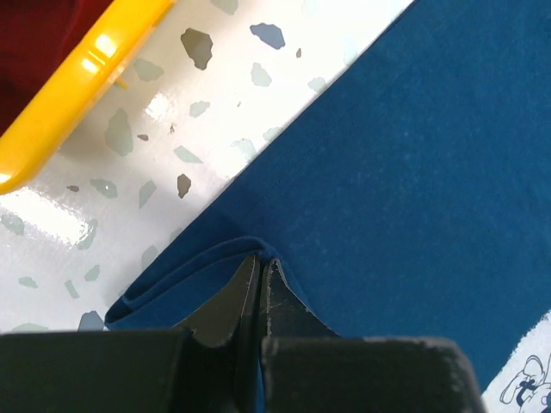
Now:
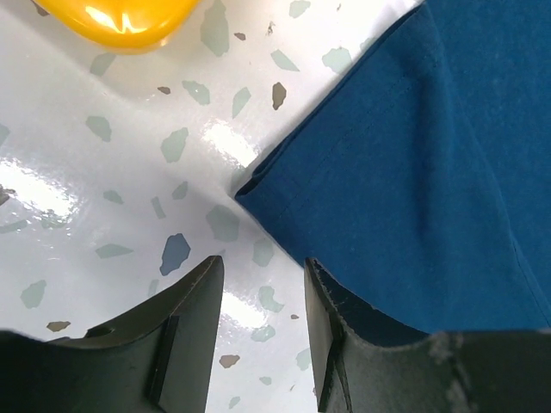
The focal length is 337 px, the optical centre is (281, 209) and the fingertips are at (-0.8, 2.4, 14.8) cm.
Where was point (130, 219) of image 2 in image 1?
[45, 301]
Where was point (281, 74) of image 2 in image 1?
[184, 166]
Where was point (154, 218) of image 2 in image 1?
[68, 299]
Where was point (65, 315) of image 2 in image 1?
out of view
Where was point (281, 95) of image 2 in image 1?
[186, 184]
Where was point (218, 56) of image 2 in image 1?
[123, 156]
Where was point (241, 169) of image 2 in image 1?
[151, 252]
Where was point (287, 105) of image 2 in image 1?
[193, 193]
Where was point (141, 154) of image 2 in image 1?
[53, 244]
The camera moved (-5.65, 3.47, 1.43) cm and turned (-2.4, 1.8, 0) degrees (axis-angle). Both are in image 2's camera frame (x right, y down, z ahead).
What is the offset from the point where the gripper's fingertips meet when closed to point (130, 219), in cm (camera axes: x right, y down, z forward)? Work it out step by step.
In image 1: (45, 301)
Lens distortion: small
Without the rotation = (45, 301) rotated by (2.4, -1.8, 0) degrees = (31, 288)
Parallax in x = 31 - 130 = -99 px
Pixels from centre = 31 - 281 = -250 px
Depth = (focal length * move right - pixels from centre * move ahead) / parallax = (337 * (-5.65) - (-250) * 1.43) / (-99) = (-1904.05 - (-357.5)) / (-99) = -1546.55 / (-99) = 15.6 cm
Right of the camera = (x - centre x) * depth / focal length = (130 - 281) * 15.6 / 337 = -7.0 cm
Down from the camera = (y - centre y) * depth / focal length = (219 - 209) * 15.6 / 337 = 0.5 cm
From the fingertips = (right, down, depth) - fingertips = (-7.0, 0.5, 15.6) - (-0.8, 2.4, 14.8) = (-6.2, -1.9, 0.8) cm
Between the fingers? no
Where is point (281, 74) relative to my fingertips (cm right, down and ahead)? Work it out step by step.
In image 1: (184, 166)
Lens distortion: small
Without the rotation = (184, 166) rotated by (2.4, -1.8, 0) degrees = (172, 151)
Parallax in x = 172 - 281 = -109 px
Pixels from centre = 172 - 281 = -109 px
Depth = (focal length * move right - pixels from centre * move ahead) / parallax = (337 * (-5.65) - (-109) * 1.43) / (-109) = (-1904.05 - (-155.87)) / (-109) = -1748.18 / (-109) = 16.0 cm
Right of the camera = (x - centre x) * depth / focal length = (281 - 281) * 16.0 / 337 = 0.0 cm
Down from the camera = (y - centre y) * depth / focal length = (74 - 209) * 16.0 / 337 = -6.4 cm
From the fingertips = (right, down, depth) - fingertips = (0.0, -6.4, 16.0) - (-0.8, 2.4, 14.8) = (0.8, -8.8, 1.2) cm
Between the fingers? no
